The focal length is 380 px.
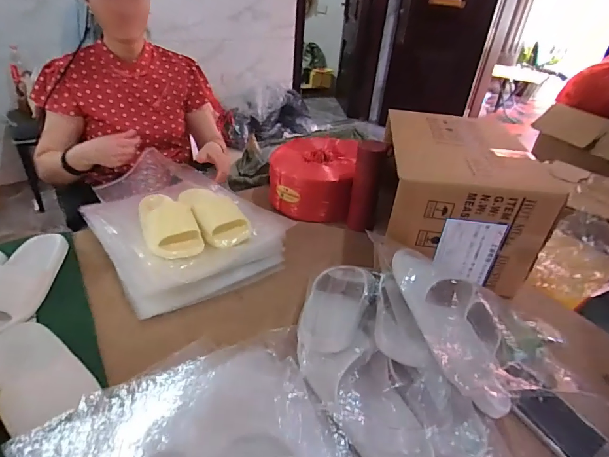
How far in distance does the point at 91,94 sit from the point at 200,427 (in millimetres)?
874

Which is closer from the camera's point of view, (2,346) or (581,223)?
(2,346)

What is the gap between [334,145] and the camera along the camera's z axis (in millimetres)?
1006

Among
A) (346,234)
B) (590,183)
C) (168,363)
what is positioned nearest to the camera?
(168,363)

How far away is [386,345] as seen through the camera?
1.737 ft

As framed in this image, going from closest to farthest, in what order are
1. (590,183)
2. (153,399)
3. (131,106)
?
(153,399)
(131,106)
(590,183)

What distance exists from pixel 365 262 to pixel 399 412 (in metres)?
0.327

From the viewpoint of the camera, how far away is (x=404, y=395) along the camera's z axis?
21.09 inches

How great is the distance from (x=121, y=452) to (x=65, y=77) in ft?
2.986

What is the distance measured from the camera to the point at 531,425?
0.536 m

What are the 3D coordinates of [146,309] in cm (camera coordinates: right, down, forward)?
(-27.7, 14.1, 66.1)

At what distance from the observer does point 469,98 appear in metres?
2.418

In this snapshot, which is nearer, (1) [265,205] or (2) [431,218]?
(2) [431,218]

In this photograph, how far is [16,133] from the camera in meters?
1.909

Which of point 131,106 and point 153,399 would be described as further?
point 131,106

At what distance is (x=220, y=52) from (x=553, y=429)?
7.876 ft

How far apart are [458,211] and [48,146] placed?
1004 mm

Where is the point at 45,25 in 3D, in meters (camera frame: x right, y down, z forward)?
(-1.221, -0.957, 1.769)

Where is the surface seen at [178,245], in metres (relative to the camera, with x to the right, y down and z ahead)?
(-0.246, 0.033, 0.741)

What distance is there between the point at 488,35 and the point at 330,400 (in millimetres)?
2416

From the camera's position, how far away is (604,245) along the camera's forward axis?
913 mm

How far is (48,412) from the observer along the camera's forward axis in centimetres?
48.2

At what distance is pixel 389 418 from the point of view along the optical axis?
509 millimetres
